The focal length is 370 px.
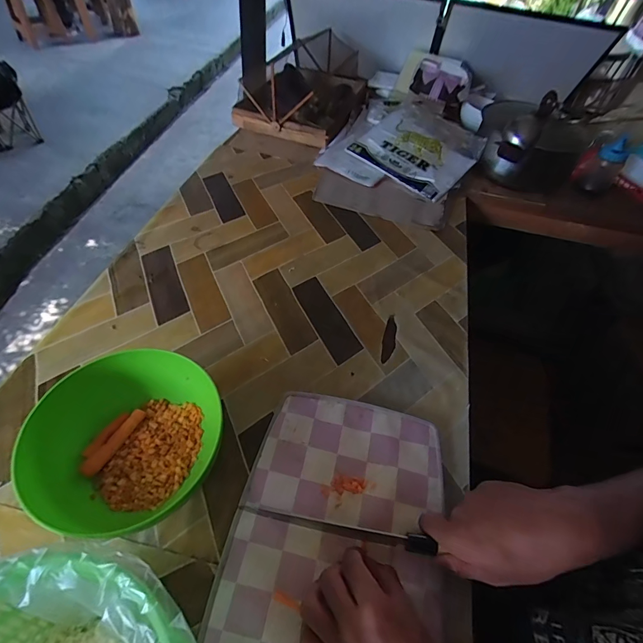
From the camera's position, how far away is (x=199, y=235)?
68.9 cm

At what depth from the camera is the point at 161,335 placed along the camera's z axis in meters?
0.546

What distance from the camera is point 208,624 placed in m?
0.340

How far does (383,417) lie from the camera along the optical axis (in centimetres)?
47.1

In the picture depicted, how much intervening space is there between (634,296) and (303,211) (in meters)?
1.186

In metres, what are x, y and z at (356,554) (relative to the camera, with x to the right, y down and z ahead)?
(0.033, 0.220, 0.352)

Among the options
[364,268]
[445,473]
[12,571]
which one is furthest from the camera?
[364,268]

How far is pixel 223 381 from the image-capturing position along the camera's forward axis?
500 mm

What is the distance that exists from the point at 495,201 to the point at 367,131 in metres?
0.345

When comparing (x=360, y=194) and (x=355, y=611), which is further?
(x=360, y=194)

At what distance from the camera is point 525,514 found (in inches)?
12.86

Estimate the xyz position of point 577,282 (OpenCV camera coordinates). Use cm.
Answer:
(86.4, -13.1, 125.9)

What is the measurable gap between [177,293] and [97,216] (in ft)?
6.401

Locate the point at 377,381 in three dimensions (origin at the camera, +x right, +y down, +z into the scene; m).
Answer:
(0.079, 0.084, 0.524)

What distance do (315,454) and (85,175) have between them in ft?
8.422

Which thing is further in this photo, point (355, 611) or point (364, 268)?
point (364, 268)

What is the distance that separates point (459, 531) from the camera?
1.125 ft

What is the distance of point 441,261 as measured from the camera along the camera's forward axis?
68.2 cm

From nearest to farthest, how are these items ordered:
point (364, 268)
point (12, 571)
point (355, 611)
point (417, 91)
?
point (12, 571) → point (355, 611) → point (364, 268) → point (417, 91)

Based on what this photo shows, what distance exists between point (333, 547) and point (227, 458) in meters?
0.153

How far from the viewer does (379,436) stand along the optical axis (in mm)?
456

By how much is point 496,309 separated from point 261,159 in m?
0.984
